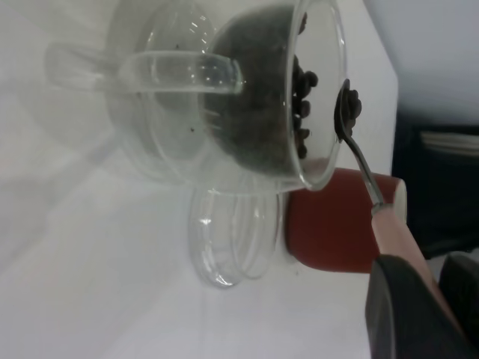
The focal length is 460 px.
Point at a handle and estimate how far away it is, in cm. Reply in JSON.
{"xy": [77, 67], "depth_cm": 18.9}
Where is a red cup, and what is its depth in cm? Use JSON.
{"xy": [330, 235], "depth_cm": 36.2}
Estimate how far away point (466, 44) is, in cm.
77.8
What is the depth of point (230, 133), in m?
0.188
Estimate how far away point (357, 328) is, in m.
0.718
